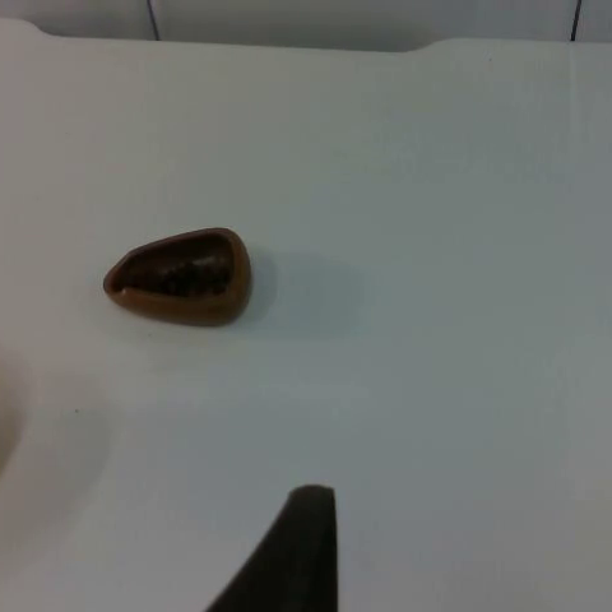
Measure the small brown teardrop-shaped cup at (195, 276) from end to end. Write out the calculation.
True size ≈ 9.3 cm
Edges: (106, 276), (250, 276)
Size in the image = 250 − 106 = 144 px
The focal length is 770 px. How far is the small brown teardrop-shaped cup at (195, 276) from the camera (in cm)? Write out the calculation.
Depth = focal length × true size ÷ size in the image = 770 × 9.3 ÷ 144 = 49.7 cm
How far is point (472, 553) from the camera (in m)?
0.401
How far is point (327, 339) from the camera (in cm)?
49.7
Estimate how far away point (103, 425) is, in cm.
46.1
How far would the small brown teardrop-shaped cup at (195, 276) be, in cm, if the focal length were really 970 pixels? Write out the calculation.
Depth = focal length × true size ÷ size in the image = 970 × 9.3 ÷ 144 = 62.6 cm
